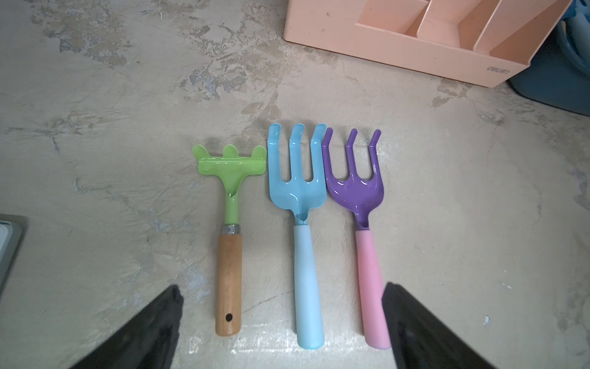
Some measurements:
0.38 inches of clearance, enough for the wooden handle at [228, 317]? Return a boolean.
False
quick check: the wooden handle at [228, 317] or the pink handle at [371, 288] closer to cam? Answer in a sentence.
Of the two, the wooden handle at [228, 317] and the pink handle at [371, 288], the one nearest the camera is the wooden handle.
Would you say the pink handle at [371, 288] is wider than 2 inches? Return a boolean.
False
